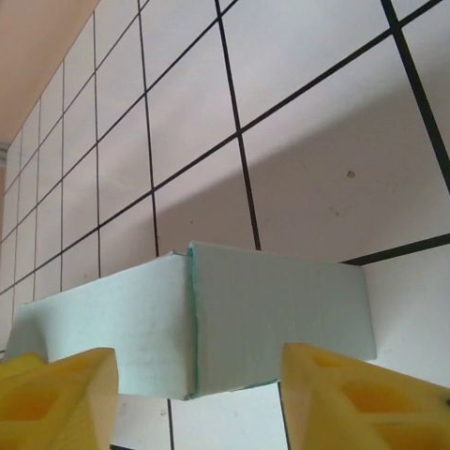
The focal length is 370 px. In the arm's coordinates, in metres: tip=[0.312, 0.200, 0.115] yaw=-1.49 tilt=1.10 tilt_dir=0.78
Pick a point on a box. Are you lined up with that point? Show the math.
Box: pixel (200, 319)
Spot straight below the gripper: (233, 362)
Offset right in the image: about -0.005 m
Offset up in the image: about 0.011 m
Image right, in the arm's axes = (cos(yaw), sin(yaw)) = (cos(-1.49), sin(-1.49)) = (0.081, -0.997)
Image up, in the arm's axes = (-sin(yaw), cos(yaw)) = (0.997, 0.081)
Move = offset right * image right + offset up * image up = -0.005 * (0.081, -0.997) + 0.011 * (0.997, 0.081) = (0.011, 0.006) m
New position = tip + move = (0.312, 0.200) + (0.011, 0.006) = (0.323, 0.206) m
Distance to move = sqrt(0.011^2 + 0.006^2) = 0.013 m
Lined up (within 0.02 m)? 0.013 < 0.02, so yes
